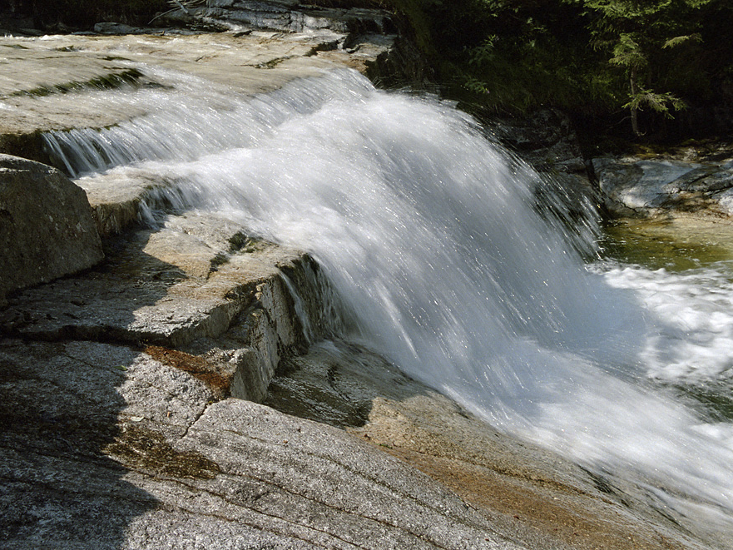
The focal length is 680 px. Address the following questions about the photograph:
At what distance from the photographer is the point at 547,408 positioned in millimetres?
4617

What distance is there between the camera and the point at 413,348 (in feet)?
15.6

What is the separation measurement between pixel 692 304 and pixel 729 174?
3.92 metres

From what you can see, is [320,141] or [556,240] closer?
[320,141]

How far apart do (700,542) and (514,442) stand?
976mm

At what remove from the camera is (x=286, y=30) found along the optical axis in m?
10.2

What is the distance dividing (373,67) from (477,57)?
295 cm

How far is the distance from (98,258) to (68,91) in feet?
10.1

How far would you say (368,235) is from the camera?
17.1ft

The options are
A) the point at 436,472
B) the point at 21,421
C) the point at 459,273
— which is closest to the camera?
the point at 21,421

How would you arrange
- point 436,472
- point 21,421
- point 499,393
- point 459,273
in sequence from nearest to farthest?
point 21,421 → point 436,472 → point 499,393 → point 459,273

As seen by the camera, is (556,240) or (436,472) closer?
(436,472)

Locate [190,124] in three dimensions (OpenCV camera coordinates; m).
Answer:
(-1.57, -1.35, 6.10)

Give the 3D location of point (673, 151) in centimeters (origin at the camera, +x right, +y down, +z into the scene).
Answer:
(495, -199, 1088)

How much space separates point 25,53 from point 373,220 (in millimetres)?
4166

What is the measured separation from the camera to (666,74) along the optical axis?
11.6m

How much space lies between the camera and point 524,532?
2366 millimetres

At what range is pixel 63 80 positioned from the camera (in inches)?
240

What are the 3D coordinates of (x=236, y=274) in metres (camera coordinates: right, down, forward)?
(-0.70, 0.00, 3.69)

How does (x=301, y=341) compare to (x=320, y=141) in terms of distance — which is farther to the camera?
(x=320, y=141)

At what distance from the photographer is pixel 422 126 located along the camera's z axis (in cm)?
783

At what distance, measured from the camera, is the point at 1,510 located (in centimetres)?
181

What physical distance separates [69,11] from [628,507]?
10.1m
